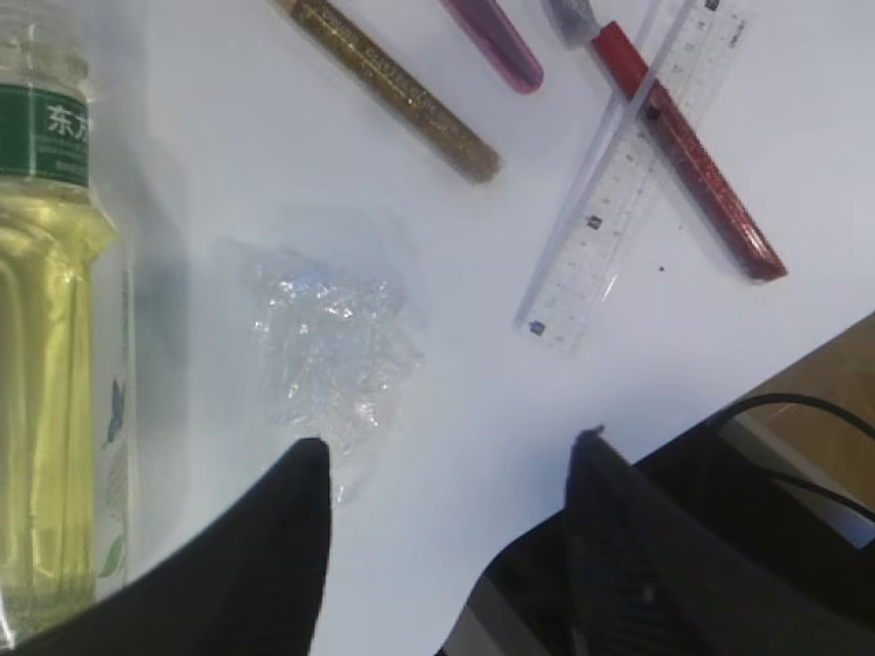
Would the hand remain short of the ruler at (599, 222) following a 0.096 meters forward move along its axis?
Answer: Yes.
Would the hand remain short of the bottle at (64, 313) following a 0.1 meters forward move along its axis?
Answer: No.
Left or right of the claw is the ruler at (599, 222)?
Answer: Right.
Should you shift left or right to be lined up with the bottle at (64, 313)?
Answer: Left.
